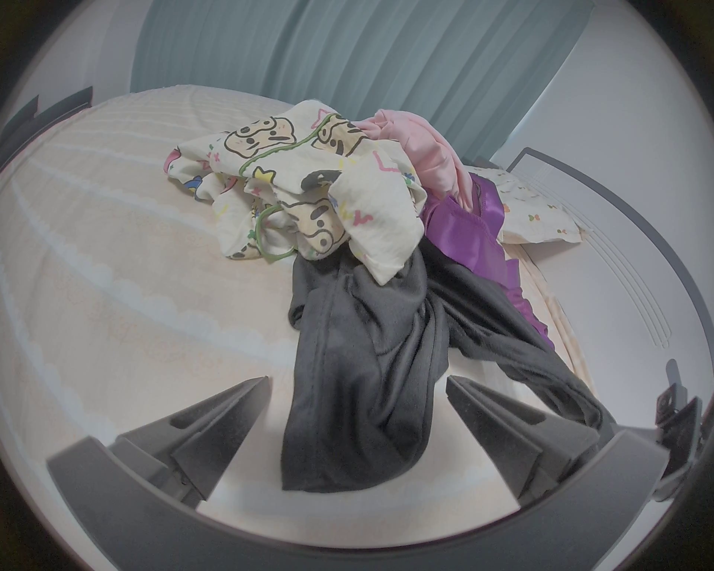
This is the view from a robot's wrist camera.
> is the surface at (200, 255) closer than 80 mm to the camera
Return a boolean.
false
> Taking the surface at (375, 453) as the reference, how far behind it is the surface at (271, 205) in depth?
48 mm
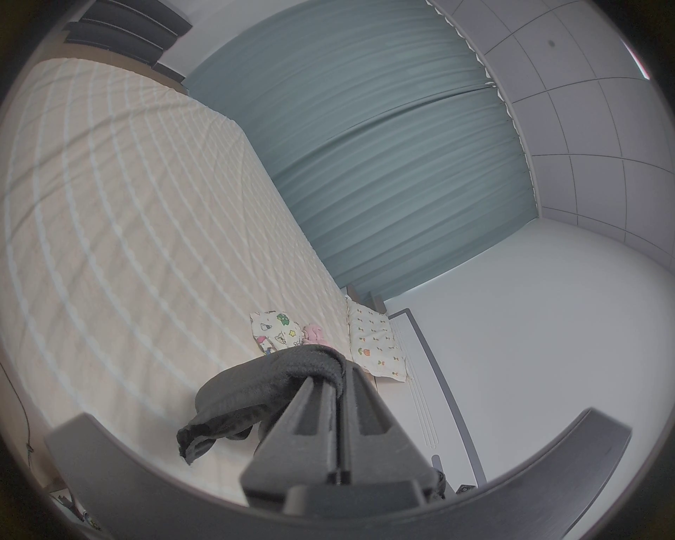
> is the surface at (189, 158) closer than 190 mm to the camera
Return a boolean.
false
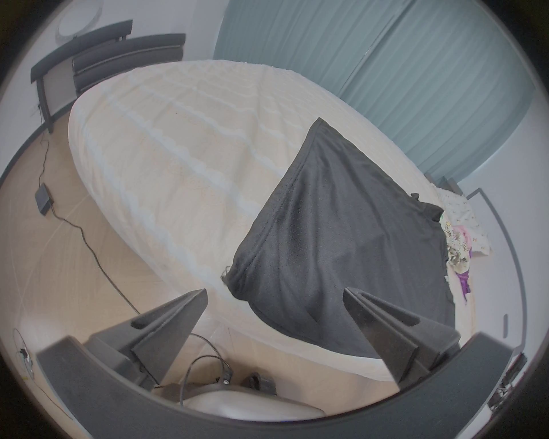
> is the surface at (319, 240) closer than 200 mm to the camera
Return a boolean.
true
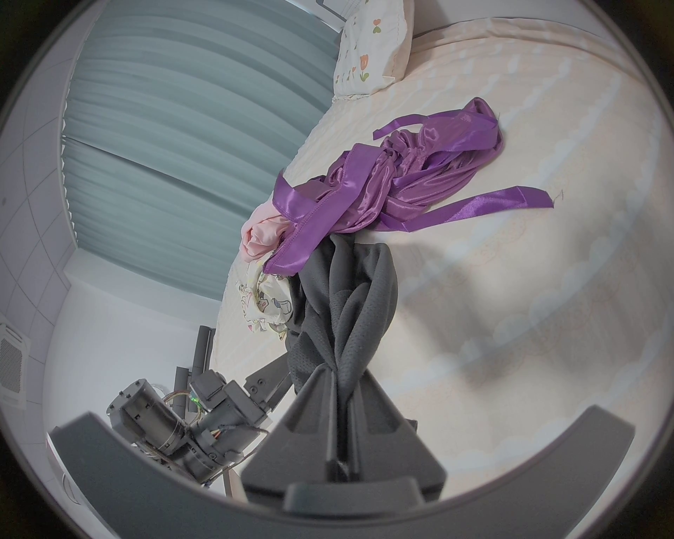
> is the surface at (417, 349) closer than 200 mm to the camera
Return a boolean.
true
